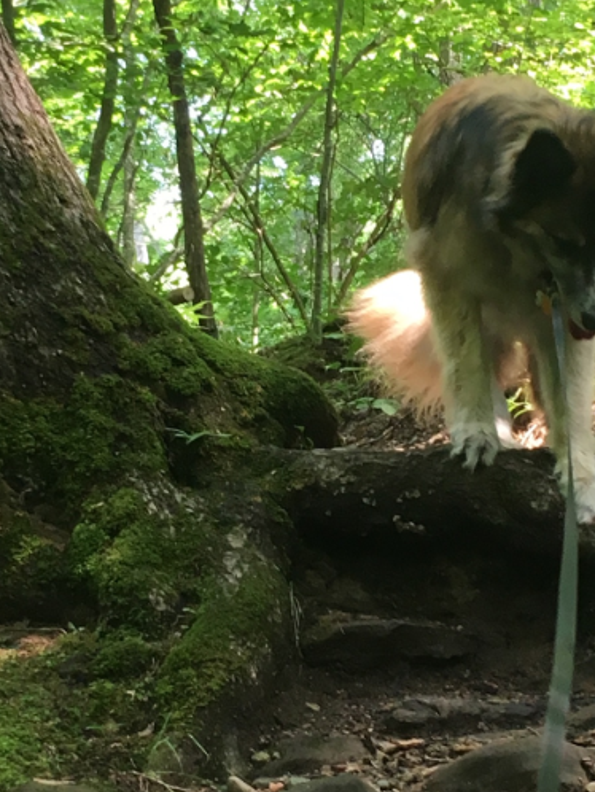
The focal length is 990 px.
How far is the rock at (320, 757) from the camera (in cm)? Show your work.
Endpoints: (262, 768), (368, 754)
True size ≈ 34.5 cm
Size in pixels = √((368 − 262)² + (768 − 754)²) = 107 px
Depth = focal length × true size / size in pixels = 990 × 34.5 / 107 = 319.2 cm
